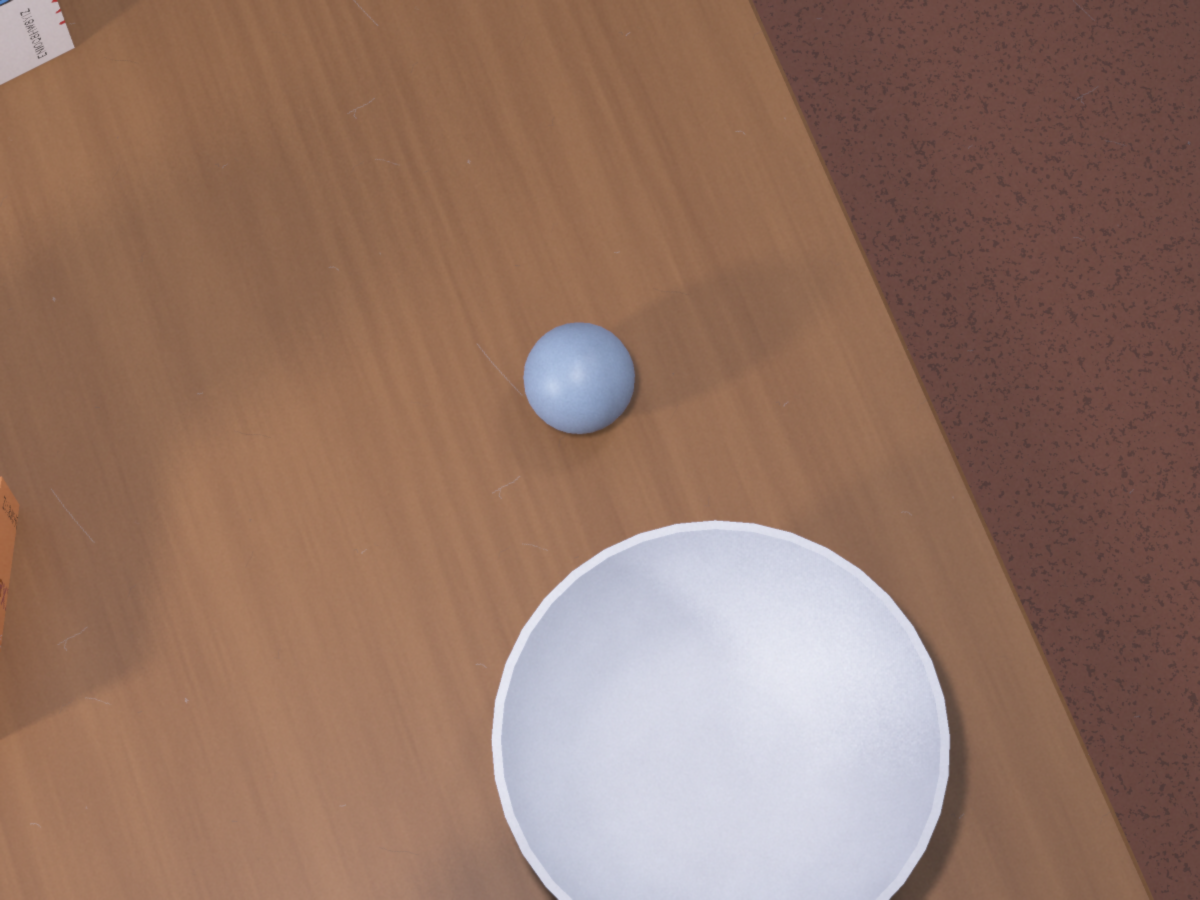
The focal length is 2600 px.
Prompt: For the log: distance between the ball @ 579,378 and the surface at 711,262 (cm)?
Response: 8.8 centimetres

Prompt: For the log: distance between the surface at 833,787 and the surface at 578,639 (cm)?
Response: 10.2 centimetres

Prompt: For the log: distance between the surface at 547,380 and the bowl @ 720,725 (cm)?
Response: 13.5 centimetres

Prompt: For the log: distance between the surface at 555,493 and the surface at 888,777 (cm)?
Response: 15.8 centimetres

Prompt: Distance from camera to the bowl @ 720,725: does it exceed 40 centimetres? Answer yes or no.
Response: Yes

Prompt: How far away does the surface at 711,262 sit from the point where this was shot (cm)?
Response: 96.8 centimetres

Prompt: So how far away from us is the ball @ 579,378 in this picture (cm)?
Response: 91.0 centimetres

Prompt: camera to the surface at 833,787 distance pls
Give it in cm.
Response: 89.5 centimetres

